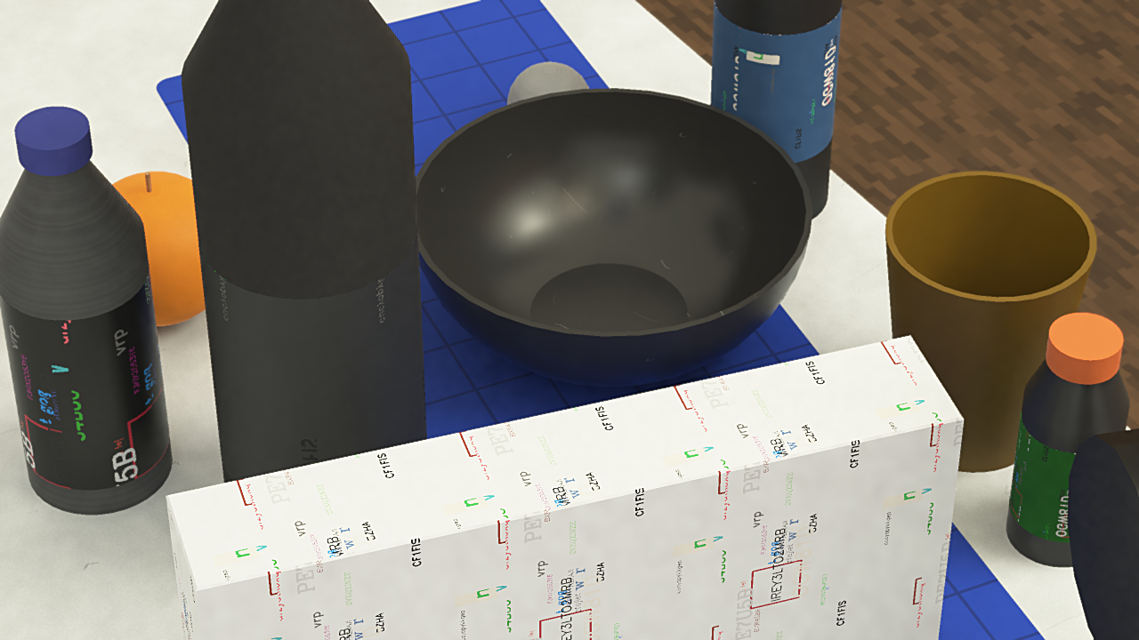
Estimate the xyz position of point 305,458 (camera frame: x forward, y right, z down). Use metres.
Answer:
(1.181, -0.108, 0.057)

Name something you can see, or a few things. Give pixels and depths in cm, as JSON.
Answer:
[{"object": "cup", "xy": [989, 258], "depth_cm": 128.5}]

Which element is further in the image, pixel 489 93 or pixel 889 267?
pixel 489 93

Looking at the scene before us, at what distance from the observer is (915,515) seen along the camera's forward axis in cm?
105.6

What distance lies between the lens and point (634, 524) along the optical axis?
1.013m

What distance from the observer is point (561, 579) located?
40.12 inches

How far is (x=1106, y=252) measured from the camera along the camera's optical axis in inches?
104.97

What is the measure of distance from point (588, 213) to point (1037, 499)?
290 millimetres

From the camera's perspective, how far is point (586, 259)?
4.542 feet

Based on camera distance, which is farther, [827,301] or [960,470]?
[827,301]

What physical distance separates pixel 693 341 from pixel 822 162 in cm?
17.9

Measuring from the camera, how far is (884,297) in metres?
1.370

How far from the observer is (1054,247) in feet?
4.141

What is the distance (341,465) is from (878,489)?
0.194m

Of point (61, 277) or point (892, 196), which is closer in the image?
point (61, 277)

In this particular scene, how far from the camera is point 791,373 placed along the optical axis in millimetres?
1050

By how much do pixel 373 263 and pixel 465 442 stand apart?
131mm

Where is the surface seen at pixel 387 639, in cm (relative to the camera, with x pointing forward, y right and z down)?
(101.0, -6.4, 11.2)
